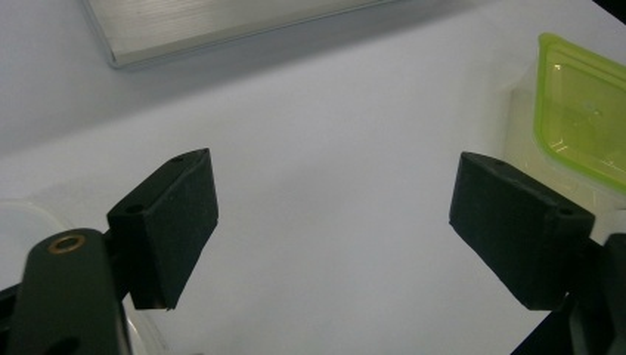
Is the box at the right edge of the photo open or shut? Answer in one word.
Shut
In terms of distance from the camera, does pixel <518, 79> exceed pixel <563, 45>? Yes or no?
yes
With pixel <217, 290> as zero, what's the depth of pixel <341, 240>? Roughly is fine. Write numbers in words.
thirty millimetres
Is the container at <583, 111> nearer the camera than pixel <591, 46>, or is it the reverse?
the container at <583, 111>
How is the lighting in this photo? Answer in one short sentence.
The lighting is soft and a bit dim, with faint shadows on the white surface.
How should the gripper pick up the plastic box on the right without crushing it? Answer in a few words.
Grip its sides gently
